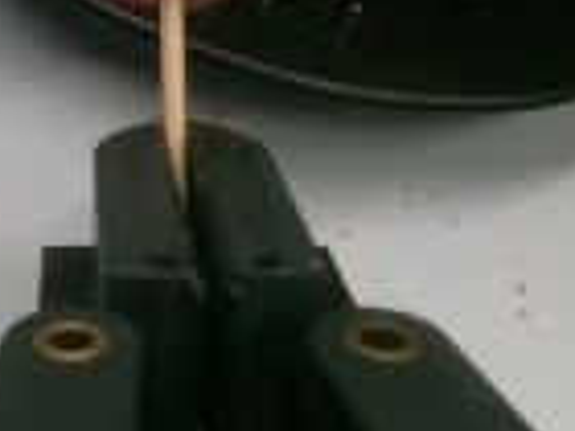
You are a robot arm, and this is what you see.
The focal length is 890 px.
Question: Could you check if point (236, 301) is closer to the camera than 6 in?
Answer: yes

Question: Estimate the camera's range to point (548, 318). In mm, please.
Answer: About 182 mm.

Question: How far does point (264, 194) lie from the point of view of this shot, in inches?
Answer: Around 3.7 in.

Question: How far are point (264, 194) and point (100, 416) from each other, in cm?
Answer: That's roughly 3.6 cm.

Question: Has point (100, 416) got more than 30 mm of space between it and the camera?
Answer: yes

